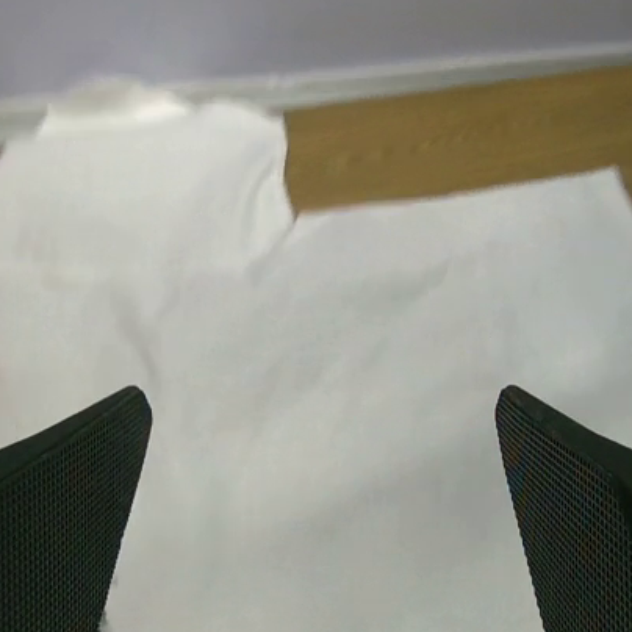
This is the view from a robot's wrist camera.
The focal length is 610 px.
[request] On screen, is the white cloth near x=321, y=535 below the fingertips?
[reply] yes
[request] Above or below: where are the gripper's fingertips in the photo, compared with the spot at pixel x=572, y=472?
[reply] above
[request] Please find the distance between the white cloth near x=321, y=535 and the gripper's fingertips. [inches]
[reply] 11.1 in
